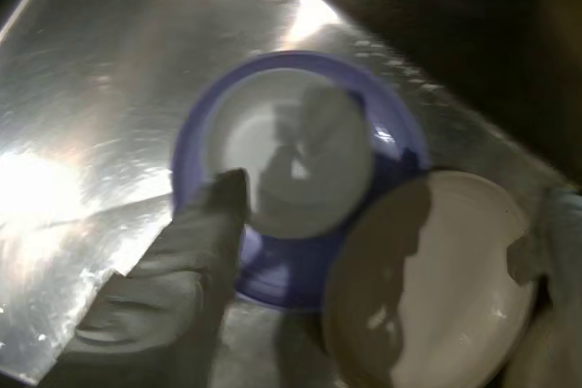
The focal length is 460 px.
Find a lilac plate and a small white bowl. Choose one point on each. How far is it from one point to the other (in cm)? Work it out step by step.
Lilac plate: at (283, 263), depth ≈ 34.8 cm
Small white bowl: at (286, 124), depth ≈ 33.3 cm
Difference across the image ≈ 10.2 cm
Depth difference = 34.8 - 33.3 = 1.5 cm
Distance = sqrt(difference across the image^2 + depth difference^2) = sqrt(10.2^2 + 1.5^2) = 10.3 cm
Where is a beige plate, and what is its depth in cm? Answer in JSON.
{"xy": [428, 308], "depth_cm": 35.9}
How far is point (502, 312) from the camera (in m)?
0.37
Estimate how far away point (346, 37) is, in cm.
35.8
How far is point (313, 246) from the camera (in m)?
0.35
